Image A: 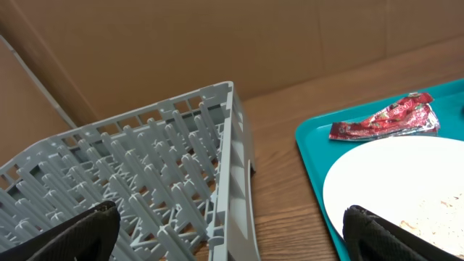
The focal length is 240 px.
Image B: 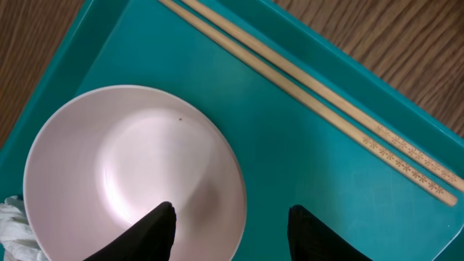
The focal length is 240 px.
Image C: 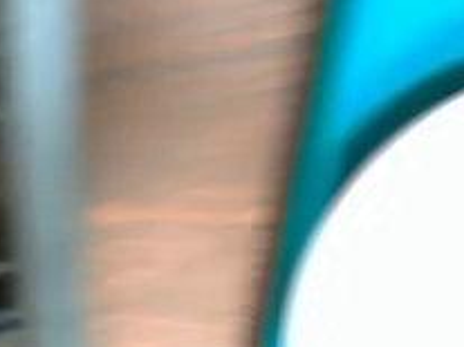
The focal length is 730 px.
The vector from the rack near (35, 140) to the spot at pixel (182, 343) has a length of 16.8 cm.
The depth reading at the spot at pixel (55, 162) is 13.4 cm.
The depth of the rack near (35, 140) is 13.0 cm.
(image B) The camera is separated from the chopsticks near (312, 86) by 14.9 cm.
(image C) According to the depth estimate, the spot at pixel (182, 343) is 28.1 cm from the camera.
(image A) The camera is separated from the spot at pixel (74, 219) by 7.5 cm.
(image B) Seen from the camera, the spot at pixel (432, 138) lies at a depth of 14.3 cm.
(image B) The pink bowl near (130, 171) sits 17.0 cm from the camera.
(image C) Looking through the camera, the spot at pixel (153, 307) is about 27.2 cm away.
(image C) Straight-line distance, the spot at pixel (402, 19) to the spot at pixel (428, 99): 3.1 cm.
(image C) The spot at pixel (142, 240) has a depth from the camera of 26.1 cm.
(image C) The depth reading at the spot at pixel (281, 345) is 28.4 cm.
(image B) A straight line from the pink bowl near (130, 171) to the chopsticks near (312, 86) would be 13.8 cm long.
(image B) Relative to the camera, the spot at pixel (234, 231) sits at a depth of 13.6 cm.
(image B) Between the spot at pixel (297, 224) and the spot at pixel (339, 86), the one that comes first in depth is the spot at pixel (297, 224).
